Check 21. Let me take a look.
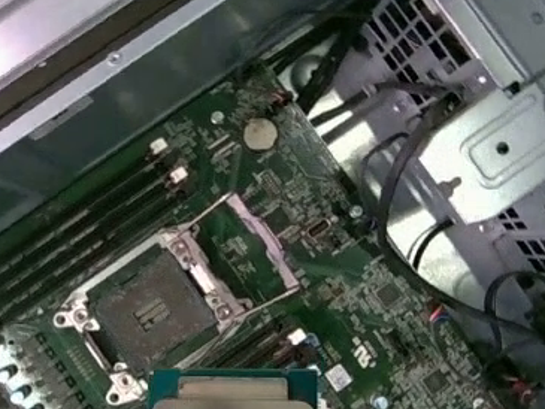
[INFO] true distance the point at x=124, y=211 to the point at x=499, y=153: 0.20 metres
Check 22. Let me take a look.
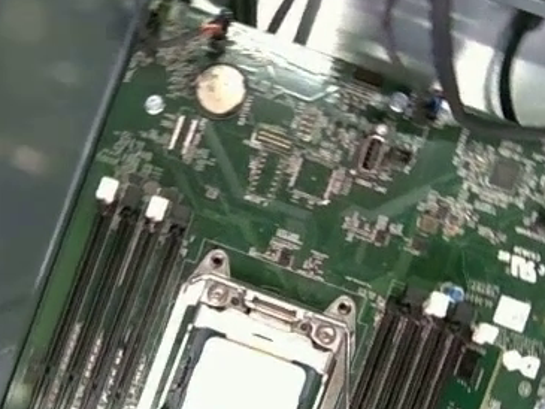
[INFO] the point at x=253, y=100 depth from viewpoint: 0.25 metres
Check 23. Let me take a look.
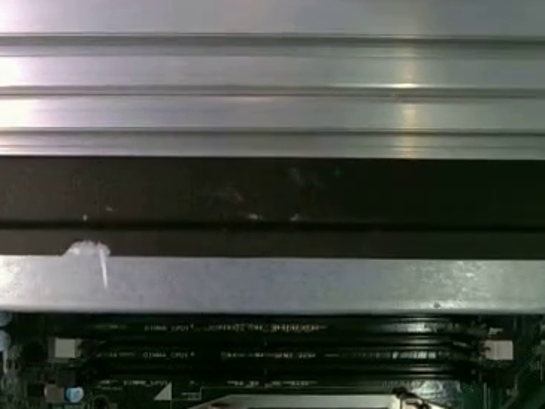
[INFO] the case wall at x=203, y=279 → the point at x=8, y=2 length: 0.22 metres
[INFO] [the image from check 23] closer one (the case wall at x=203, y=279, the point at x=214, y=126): the case wall at x=203, y=279
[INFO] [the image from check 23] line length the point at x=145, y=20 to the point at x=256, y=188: 0.20 metres
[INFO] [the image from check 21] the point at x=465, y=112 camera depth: 0.29 metres
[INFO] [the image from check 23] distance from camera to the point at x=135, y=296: 0.07 metres
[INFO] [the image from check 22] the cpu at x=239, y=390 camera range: 0.23 metres
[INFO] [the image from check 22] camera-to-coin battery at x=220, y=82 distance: 0.24 metres
